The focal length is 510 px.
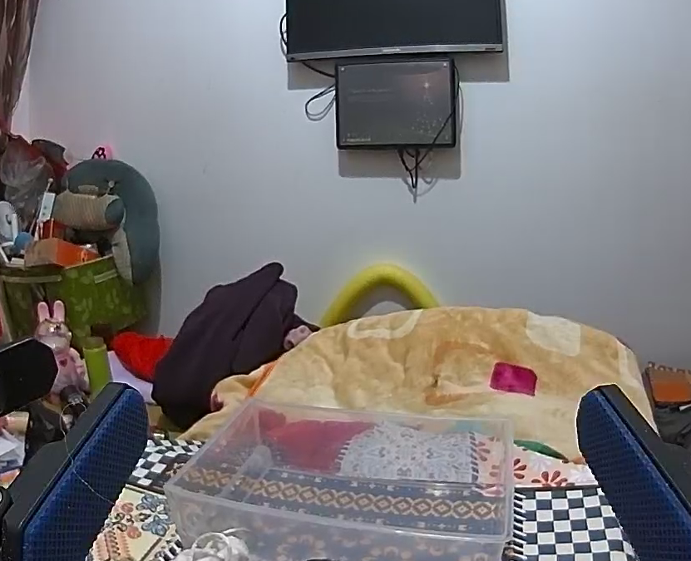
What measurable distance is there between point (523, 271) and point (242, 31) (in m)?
1.327

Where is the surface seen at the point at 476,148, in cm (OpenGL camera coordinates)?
(43.1, 43.4, -162.5)

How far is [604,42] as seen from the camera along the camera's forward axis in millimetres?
1427

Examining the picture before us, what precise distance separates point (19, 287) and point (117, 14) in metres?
1.180

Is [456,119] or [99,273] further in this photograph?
[99,273]

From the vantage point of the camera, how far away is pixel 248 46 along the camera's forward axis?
5.634ft

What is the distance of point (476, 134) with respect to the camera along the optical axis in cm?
161.2

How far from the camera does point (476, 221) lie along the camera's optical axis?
168.5cm

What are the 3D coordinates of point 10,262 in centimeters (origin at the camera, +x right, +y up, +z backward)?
(-125.1, 4.9, -162.8)

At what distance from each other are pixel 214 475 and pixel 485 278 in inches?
57.01

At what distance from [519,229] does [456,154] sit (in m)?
0.331

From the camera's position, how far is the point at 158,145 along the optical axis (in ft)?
6.190

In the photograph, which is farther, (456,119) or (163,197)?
(163,197)

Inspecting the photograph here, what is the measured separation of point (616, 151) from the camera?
1.509 m

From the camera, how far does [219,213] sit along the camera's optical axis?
1893mm

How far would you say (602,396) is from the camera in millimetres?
102

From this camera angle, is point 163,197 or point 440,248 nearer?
point 440,248

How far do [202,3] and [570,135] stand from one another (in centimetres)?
143.5

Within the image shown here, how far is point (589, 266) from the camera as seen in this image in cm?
162.8

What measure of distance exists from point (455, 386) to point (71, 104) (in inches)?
78.92

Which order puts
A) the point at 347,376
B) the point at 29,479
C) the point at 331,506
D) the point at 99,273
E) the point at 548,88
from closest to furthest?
the point at 29,479, the point at 331,506, the point at 347,376, the point at 548,88, the point at 99,273

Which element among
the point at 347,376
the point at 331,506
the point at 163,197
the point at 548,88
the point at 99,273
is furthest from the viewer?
the point at 163,197

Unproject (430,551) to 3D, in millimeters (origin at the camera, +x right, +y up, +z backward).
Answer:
(55, -183, -309)
